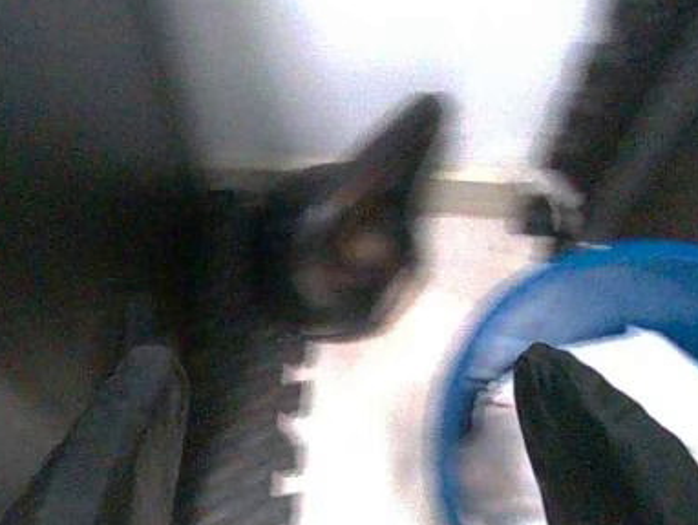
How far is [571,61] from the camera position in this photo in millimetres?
713

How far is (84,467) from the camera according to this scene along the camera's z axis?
70 mm

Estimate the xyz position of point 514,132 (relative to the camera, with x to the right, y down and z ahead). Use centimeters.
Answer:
(17.0, -13.4, 80.1)

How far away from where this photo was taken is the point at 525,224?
86.8 cm

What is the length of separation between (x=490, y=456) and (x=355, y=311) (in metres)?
0.23

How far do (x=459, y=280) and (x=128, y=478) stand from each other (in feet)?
2.62

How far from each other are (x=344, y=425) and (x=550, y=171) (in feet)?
1.12

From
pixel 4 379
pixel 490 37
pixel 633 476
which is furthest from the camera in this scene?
pixel 490 37

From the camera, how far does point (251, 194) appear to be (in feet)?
2.89

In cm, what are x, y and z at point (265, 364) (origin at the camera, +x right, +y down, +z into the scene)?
(-9.1, 11.1, 79.4)

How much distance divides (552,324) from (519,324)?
1.55 inches

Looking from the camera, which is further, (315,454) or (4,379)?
(315,454)

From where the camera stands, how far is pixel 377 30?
27.41 inches

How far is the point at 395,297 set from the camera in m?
0.82

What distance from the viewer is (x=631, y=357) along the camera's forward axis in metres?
0.60

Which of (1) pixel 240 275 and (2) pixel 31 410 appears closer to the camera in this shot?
(2) pixel 31 410

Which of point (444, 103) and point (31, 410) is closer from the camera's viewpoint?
point (31, 410)

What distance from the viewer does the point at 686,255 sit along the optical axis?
52.7 centimetres

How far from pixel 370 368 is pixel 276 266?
0.16 meters

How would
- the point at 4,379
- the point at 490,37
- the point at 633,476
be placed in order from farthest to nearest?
the point at 490,37 > the point at 4,379 > the point at 633,476

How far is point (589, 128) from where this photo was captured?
2.339ft

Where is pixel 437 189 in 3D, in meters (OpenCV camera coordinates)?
(0.099, -0.083, 0.873)

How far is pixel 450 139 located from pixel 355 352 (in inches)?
9.84
